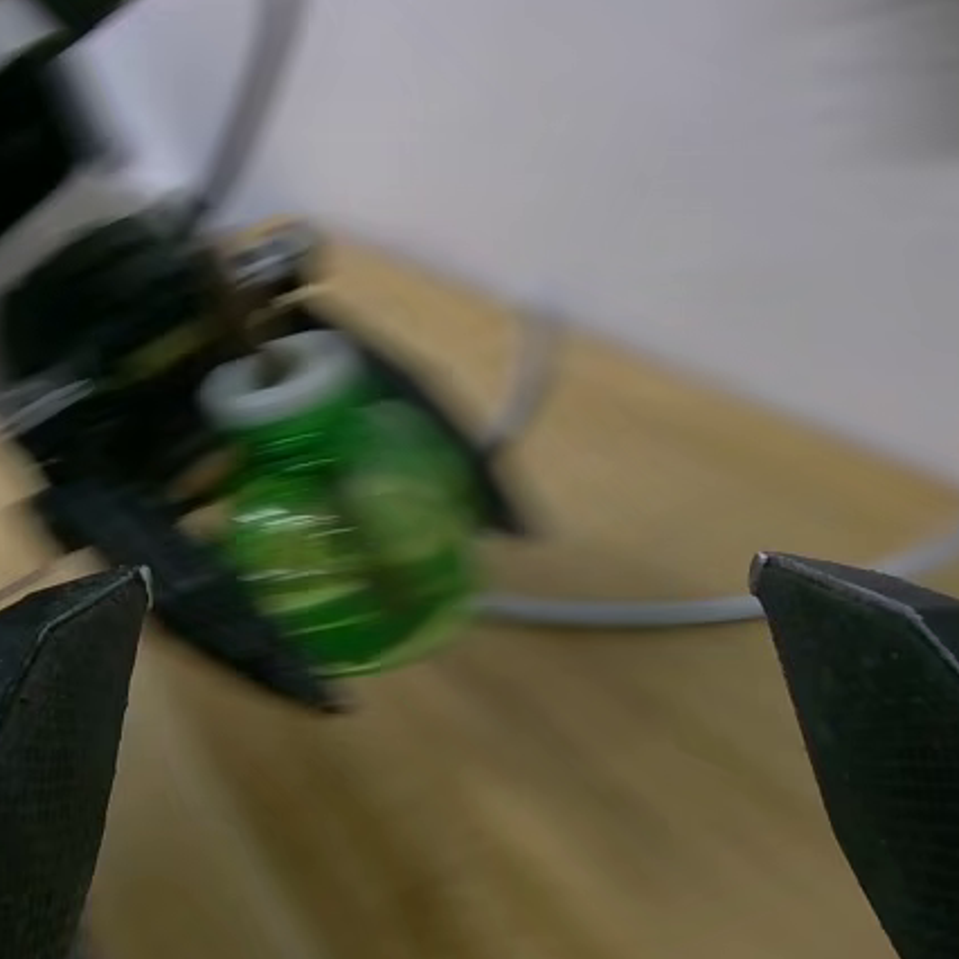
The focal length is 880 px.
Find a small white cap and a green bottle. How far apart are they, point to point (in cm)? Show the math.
Small white cap: pixel (323, 363), depth ≈ 16.5 cm
Green bottle: pixel (352, 514), depth ≈ 15.7 cm
Offset in the image plane ≈ 2.9 cm
Depth offset = 16.5 - 15.7 = 0.8 cm
Total distance = √(offset in the image plane² + depth offset²) = √(2.9² + 0.8²) = 3.0 cm
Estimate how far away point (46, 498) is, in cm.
17.2
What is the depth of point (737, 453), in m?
0.344
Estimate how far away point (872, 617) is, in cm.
8.1
